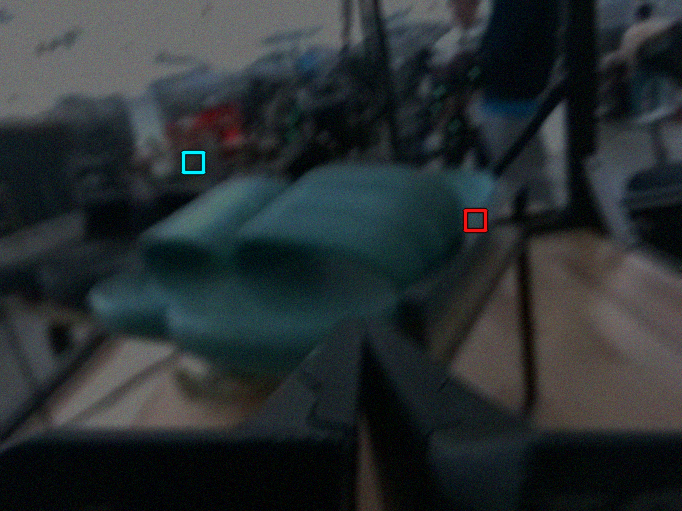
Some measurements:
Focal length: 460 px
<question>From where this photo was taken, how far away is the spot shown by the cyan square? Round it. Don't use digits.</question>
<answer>four hundred seventy-four centimetres</answer>
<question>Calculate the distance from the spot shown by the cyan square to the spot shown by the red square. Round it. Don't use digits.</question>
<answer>four hundred eighty-five centimetres</answer>
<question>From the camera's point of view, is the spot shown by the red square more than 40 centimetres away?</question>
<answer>no</answer>
